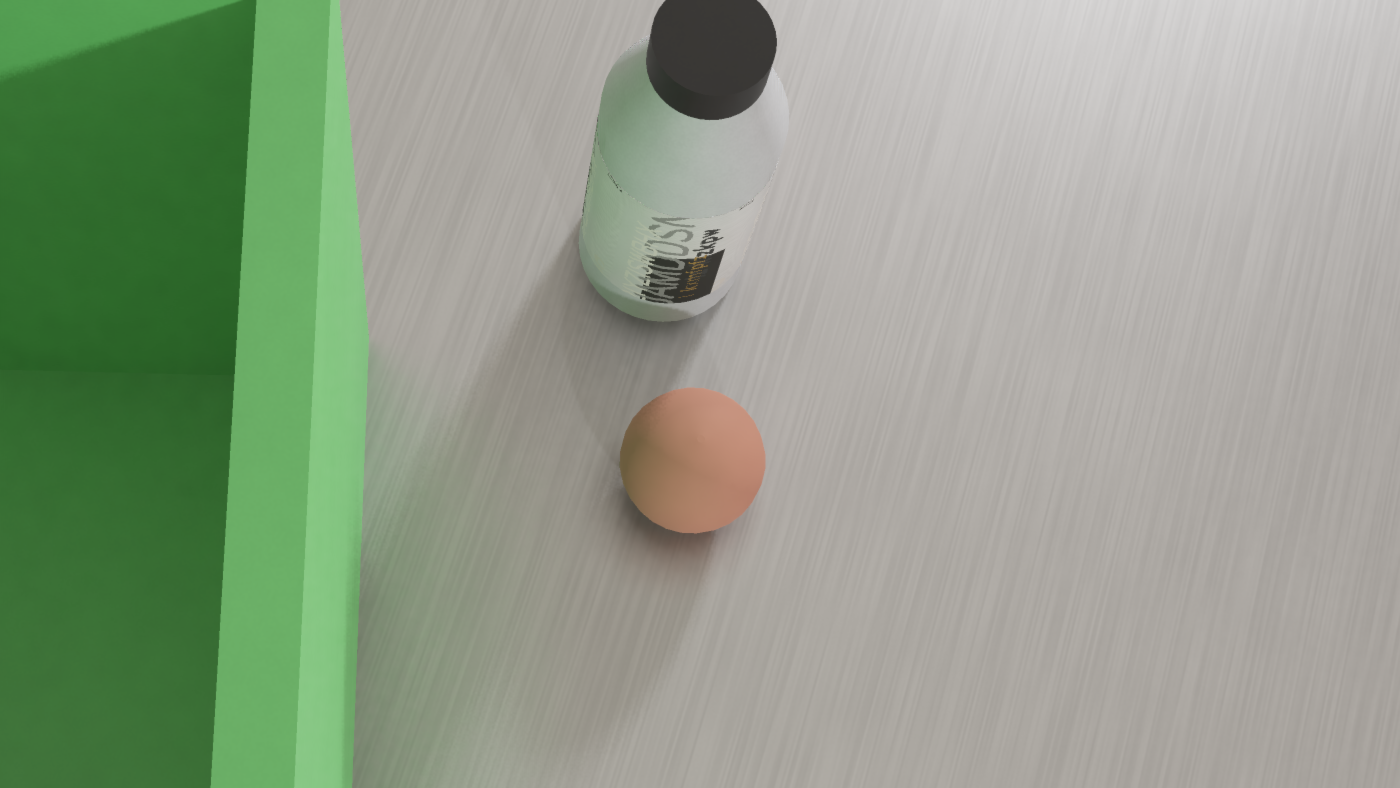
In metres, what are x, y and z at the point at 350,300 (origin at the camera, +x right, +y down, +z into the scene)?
(-0.081, -0.022, 0.494)

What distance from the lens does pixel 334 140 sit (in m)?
0.416

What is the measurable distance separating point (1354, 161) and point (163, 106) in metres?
0.385

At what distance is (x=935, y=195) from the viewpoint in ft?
2.098

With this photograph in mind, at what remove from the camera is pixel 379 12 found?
63.7cm

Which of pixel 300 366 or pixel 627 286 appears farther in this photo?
pixel 627 286

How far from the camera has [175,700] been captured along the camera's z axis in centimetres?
56.4

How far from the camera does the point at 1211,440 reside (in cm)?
62.5

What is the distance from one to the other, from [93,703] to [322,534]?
0.184 meters

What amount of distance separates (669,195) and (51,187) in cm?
14.9

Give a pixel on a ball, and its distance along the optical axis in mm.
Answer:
(692, 460), 563 mm

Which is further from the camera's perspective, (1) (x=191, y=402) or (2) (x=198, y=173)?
(1) (x=191, y=402)

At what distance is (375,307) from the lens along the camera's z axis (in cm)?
60.8

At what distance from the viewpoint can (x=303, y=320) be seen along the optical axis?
373 mm

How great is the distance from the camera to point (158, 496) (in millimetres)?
580

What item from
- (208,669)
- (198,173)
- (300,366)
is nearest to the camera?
(300,366)

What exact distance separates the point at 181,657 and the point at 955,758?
21.1 centimetres

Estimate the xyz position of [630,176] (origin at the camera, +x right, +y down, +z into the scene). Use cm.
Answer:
(-1.7, -5.5, 53.6)
